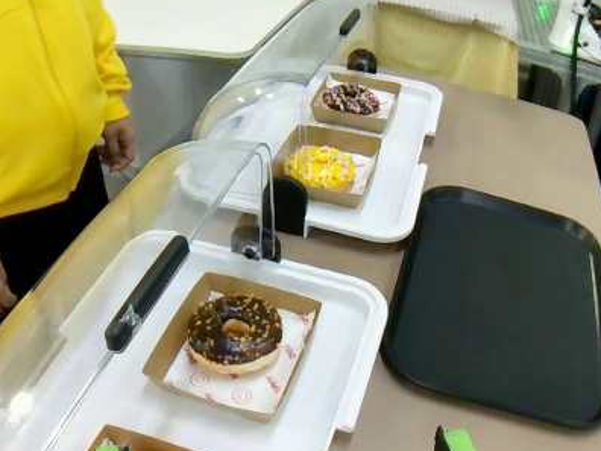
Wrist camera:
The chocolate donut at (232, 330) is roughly 0.09 m across.
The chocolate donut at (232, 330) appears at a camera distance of 0.53 m.
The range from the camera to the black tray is 0.57 m.
